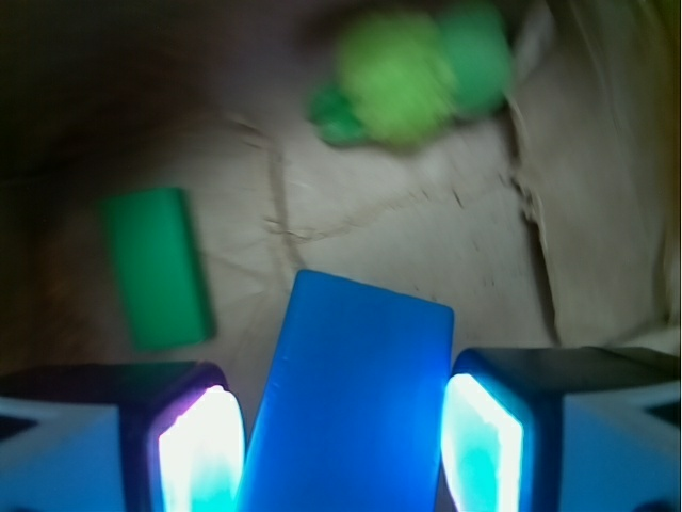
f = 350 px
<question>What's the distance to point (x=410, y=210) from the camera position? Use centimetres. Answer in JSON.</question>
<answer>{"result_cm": 16.4}</answer>
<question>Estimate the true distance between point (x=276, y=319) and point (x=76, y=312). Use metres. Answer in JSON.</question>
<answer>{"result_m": 0.102}</answer>
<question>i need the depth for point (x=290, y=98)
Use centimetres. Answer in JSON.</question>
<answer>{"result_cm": 16.7}</answer>
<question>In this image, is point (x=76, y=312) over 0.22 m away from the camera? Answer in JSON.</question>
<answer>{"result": false}</answer>
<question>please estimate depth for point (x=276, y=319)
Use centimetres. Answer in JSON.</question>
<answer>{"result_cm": 16.6}</answer>
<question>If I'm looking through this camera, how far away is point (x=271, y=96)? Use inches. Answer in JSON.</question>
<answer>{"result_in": 6.6}</answer>
